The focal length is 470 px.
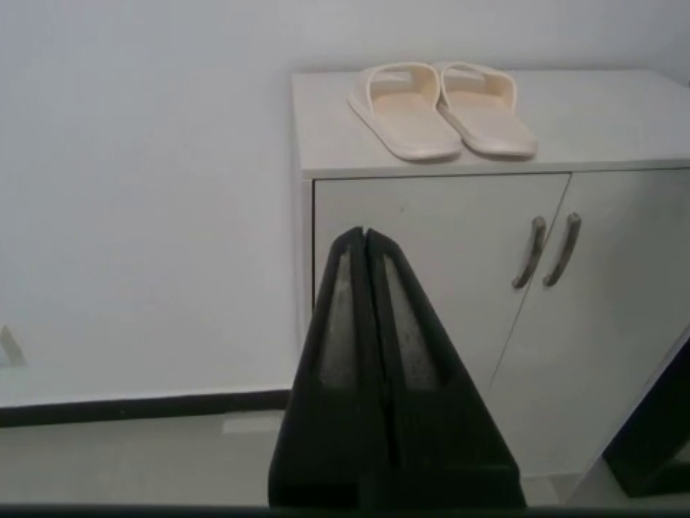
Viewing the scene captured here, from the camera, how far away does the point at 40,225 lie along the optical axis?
0.616 meters

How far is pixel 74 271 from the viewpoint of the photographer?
0.666 metres

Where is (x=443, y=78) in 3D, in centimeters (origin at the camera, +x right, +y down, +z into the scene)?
(8.9, -16.5, 43.6)

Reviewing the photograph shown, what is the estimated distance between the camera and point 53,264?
653mm

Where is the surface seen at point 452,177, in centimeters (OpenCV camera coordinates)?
(8.5, -6.5, 38.3)

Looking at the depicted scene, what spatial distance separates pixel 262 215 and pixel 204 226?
0.083m

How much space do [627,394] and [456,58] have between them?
484 mm

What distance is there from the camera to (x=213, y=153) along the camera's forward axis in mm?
598

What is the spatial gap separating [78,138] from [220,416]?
1.854ft

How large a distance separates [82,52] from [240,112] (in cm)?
18.3

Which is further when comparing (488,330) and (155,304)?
(155,304)

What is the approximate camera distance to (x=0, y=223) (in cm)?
60.5

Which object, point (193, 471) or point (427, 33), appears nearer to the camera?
point (427, 33)

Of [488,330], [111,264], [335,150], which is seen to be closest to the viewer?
[335,150]

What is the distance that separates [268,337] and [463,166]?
0.524 m

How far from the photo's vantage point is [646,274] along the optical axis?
0.486m

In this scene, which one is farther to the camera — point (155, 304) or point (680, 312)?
point (155, 304)

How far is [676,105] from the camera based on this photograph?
51.5 centimetres

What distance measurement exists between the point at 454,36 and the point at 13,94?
20.42 inches

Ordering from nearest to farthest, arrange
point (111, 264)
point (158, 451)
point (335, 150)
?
point (335, 150) → point (111, 264) → point (158, 451)

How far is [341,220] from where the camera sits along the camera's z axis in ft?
1.270

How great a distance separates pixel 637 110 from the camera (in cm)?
50.4

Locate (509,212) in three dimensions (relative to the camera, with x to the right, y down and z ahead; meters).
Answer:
(0.142, -0.041, 0.416)
